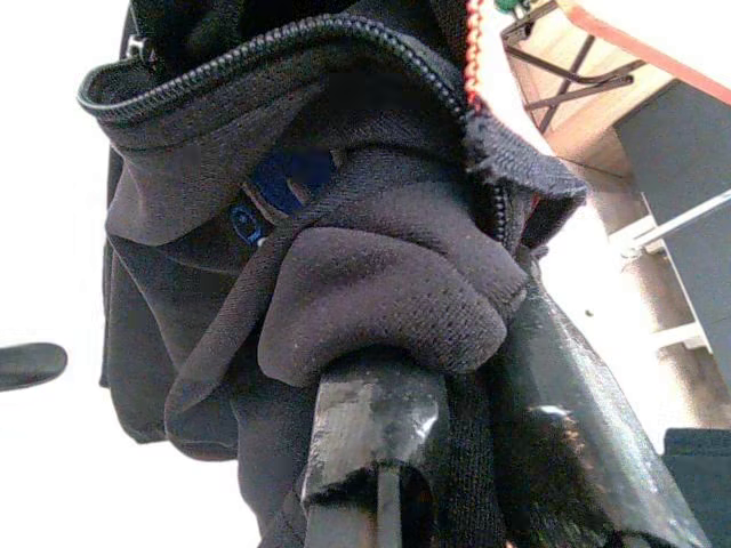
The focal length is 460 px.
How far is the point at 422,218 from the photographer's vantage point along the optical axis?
6.3cm

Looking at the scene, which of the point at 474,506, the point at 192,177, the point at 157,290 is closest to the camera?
the point at 474,506

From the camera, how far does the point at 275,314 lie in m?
0.07

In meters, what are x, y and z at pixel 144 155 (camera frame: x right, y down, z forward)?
(-0.043, -0.022, 0.089)

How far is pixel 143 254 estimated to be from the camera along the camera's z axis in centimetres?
13.8

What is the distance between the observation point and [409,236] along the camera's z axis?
0.06m

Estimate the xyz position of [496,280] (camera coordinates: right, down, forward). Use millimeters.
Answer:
(17, 2, 59)

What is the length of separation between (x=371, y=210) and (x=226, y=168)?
0.128 feet

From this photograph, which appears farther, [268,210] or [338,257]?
[268,210]

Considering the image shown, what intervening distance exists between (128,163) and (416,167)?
0.201ft

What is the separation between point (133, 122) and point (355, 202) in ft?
0.14

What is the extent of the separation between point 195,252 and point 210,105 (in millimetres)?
64

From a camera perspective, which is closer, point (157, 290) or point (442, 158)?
point (442, 158)

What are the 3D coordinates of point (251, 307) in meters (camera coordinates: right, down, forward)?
(-0.022, 0.007, 0.087)

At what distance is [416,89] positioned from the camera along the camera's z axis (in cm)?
7.0

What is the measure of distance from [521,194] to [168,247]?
10.3 cm

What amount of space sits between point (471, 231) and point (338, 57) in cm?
3.4

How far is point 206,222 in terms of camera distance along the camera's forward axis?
0.12 meters

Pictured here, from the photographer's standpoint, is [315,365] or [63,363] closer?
[315,365]

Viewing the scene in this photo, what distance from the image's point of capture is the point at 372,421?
5.2 cm

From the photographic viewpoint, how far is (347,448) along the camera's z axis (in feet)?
0.17

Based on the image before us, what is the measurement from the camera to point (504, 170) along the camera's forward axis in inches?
2.55

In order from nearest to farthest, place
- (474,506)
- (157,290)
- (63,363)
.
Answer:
(474,506) → (157,290) → (63,363)
